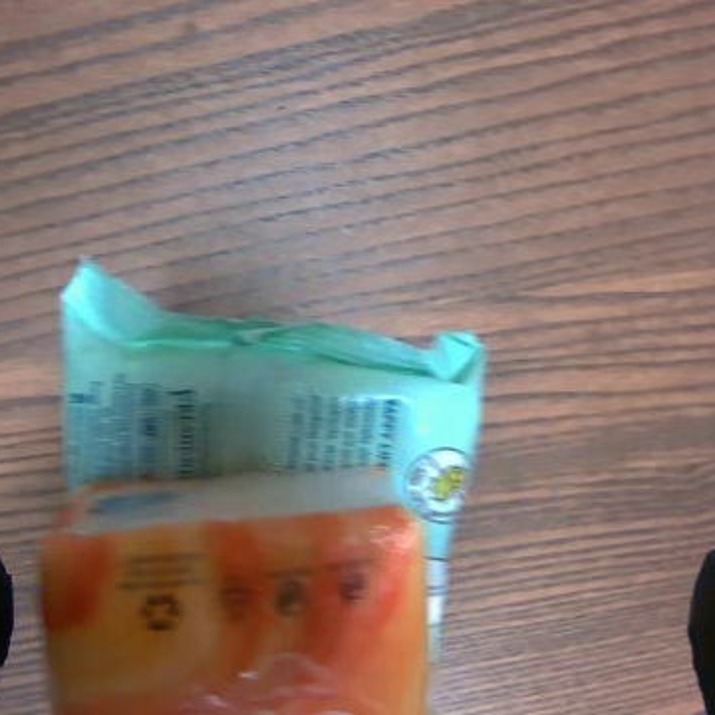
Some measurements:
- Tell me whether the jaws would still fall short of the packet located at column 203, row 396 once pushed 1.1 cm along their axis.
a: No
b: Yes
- b
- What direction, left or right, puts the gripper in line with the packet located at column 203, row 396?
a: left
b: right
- a
